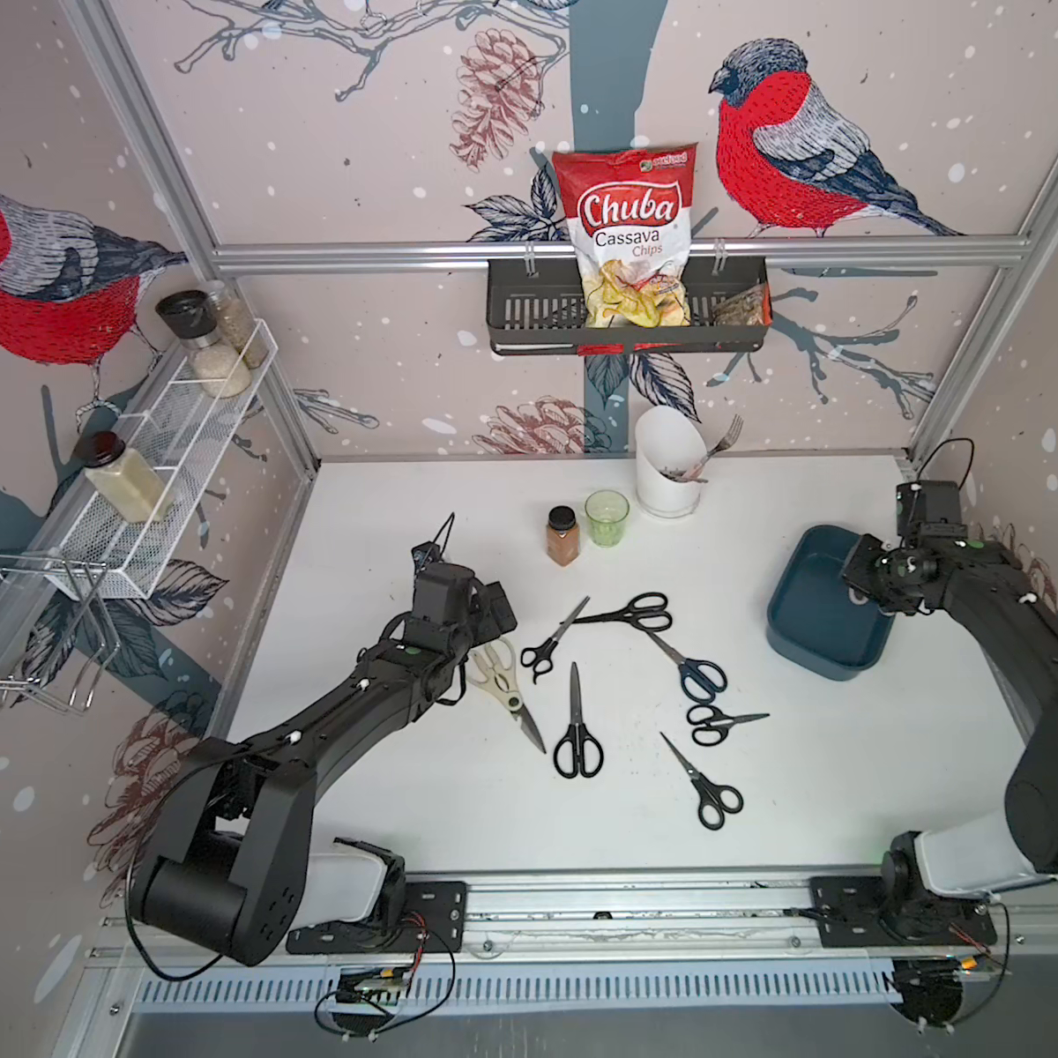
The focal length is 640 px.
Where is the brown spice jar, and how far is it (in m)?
(563, 528), 1.006 m
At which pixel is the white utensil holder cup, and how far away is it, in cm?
(670, 448), 107.8 cm
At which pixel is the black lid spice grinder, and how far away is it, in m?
(191, 317), 0.787 m
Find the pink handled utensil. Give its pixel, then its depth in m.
(733, 433), 1.051 m
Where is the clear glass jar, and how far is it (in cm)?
(235, 319), 86.3 cm
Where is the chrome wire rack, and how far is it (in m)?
(48, 633), 0.699 m
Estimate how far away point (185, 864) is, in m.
0.429
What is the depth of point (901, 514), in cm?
73.0
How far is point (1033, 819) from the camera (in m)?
0.462
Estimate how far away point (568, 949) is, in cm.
73.4
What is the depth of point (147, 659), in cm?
84.0
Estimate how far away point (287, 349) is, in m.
1.081
